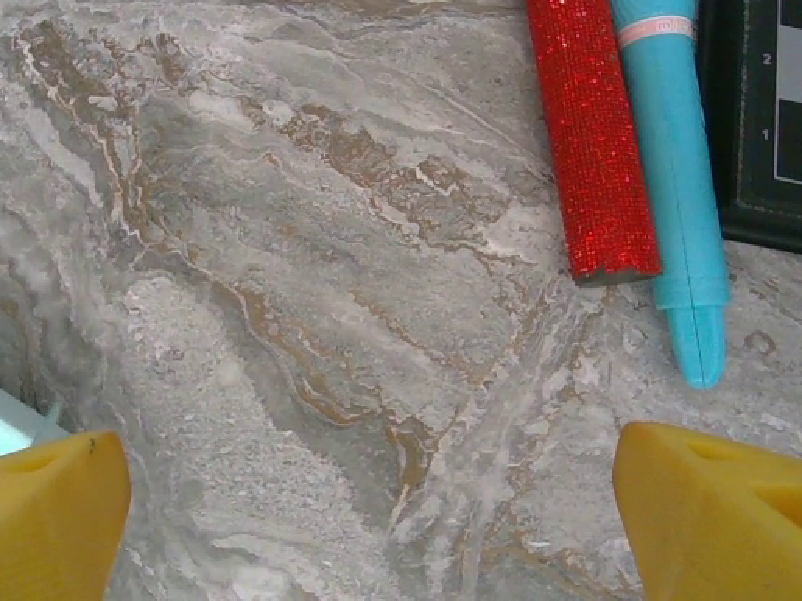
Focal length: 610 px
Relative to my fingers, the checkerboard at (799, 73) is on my right.
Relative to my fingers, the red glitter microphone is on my right.
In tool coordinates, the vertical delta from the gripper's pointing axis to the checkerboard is 1.7 cm up.
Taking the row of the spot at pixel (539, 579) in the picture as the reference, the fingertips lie above it.
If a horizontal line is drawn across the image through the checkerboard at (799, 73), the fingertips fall below it.
